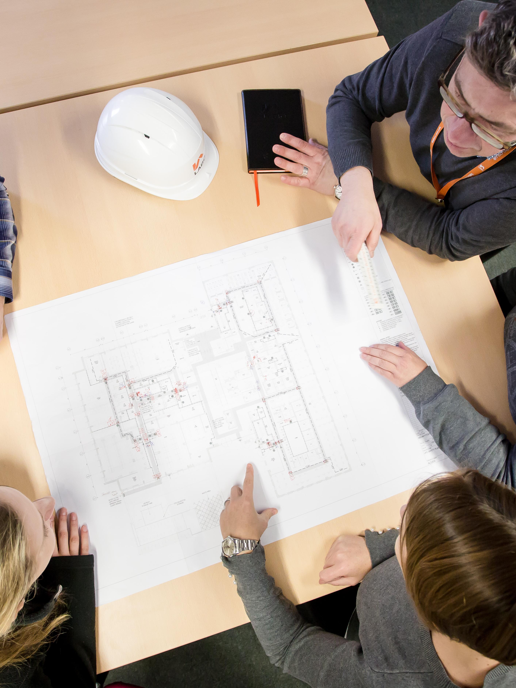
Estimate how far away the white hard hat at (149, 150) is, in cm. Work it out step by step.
Edge pixels: (94, 150), (218, 151)
True span ~ 24.5 cm
Span in the image = sqrt((218 - 94)**2 + (151 - 150)**2) = 124 px
Focal length ~ 470 px
Depth = focal length * true span / span in the image = 470 * 24.5 / 124 = 92.9 cm
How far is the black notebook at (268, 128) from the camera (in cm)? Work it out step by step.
Edge pixels: (274, 89), (274, 171)
True span ~ 19.6 cm
Span in the image = 171 - 89 = 82 px
Depth = focal length * true span / span in the image = 470 * 19.6 / 82 = 112.3 cm
